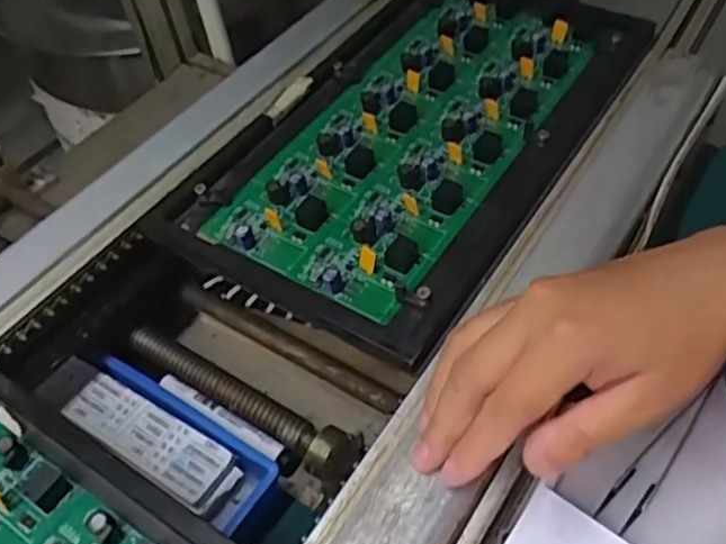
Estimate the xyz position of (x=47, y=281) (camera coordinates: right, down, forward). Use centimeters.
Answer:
(-17.5, 0.5, 39.6)

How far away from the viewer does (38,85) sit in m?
1.034

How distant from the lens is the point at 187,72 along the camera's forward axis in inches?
28.99

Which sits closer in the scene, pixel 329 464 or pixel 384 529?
pixel 384 529

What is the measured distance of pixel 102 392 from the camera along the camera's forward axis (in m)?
0.445

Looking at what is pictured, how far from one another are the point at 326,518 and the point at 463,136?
0.259 metres

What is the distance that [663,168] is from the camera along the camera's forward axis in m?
0.403

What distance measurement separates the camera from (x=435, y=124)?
0.464 m

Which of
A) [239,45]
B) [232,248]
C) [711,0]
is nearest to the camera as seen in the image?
[232,248]

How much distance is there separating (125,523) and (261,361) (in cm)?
18.9

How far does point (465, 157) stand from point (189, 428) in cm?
23.5

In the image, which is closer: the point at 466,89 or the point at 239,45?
the point at 466,89

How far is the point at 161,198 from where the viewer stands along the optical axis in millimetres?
434

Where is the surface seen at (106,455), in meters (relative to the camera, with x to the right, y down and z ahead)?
(-0.116, 0.083, 0.324)

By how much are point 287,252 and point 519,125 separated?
17.8 centimetres

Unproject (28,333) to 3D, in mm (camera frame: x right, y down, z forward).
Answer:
(-183, 33, 391)

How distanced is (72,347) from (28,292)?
45 mm

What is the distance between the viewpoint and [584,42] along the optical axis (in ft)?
1.662

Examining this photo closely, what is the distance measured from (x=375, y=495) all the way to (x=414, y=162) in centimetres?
21.7

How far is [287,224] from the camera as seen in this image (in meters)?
0.420

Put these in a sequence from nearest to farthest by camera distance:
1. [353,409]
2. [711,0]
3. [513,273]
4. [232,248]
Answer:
1. [513,273]
2. [232,248]
3. [353,409]
4. [711,0]

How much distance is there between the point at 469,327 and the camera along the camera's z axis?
291 millimetres

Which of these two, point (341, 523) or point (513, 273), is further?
point (513, 273)
